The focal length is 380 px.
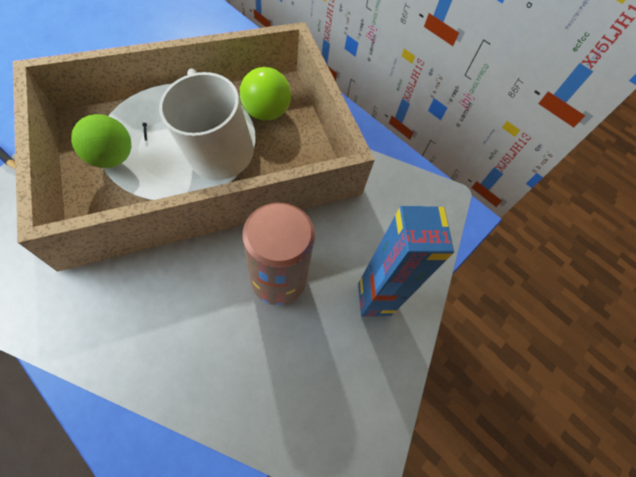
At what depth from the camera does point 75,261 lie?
0.43 meters

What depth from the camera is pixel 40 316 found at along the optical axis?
1.345 feet

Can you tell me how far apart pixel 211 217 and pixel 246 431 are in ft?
0.76

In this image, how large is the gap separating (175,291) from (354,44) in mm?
719

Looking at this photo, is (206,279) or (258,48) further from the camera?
(258,48)

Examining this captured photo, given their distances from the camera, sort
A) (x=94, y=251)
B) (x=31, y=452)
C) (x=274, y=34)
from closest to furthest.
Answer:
1. (x=94, y=251)
2. (x=274, y=34)
3. (x=31, y=452)

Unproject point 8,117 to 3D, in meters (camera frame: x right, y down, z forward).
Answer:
(-0.424, -0.166, 0.523)

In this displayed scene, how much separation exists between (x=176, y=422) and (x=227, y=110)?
1.174ft

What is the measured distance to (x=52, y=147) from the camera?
48.2 centimetres

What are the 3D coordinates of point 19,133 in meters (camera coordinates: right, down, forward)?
(-0.331, -0.117, 0.423)

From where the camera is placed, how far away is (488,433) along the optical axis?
1.25m

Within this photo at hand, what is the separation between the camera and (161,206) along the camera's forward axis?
399 mm

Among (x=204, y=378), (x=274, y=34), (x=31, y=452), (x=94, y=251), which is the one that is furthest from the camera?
(x=31, y=452)

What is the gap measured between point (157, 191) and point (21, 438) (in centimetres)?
65.2

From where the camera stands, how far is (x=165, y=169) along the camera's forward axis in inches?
19.71

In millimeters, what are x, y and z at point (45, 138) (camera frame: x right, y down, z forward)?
(-334, -122, 469)

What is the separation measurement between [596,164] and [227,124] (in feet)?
6.70

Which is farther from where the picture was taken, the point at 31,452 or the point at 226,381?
the point at 31,452

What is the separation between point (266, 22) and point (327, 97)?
2.306 ft

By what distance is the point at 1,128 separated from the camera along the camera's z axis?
20.24 inches

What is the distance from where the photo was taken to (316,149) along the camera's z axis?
546 millimetres

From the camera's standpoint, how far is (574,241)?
63.90 inches

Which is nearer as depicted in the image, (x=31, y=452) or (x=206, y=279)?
(x=206, y=279)
